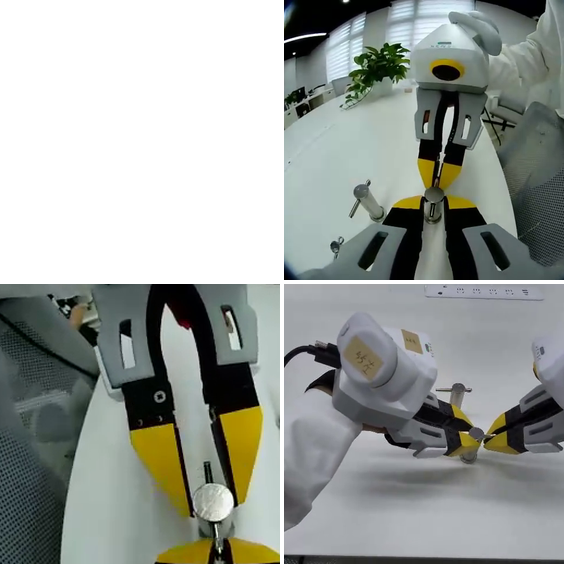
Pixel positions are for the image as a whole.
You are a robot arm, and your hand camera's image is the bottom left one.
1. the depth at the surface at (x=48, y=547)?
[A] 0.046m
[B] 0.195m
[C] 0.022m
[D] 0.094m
[B] 0.195m
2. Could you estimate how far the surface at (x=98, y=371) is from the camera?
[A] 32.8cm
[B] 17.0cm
[A] 32.8cm
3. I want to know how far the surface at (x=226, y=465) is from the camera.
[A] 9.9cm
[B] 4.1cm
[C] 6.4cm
[A] 9.9cm
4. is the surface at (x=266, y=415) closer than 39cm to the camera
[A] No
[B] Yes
[B] Yes
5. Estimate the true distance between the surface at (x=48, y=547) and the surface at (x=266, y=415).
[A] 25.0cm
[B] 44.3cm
[A] 25.0cm
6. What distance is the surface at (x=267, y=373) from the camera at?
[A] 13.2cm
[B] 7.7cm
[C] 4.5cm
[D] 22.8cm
[D] 22.8cm
